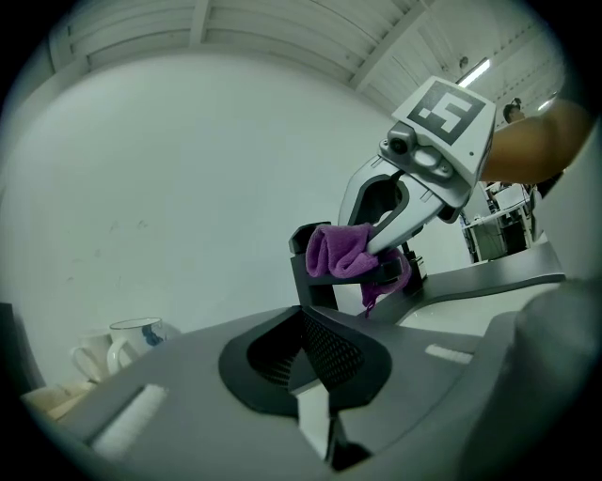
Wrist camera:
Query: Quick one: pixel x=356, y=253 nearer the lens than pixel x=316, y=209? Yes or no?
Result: Yes.
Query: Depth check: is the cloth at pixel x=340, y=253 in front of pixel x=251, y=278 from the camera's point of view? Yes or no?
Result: Yes.
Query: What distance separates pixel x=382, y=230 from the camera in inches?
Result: 4.8
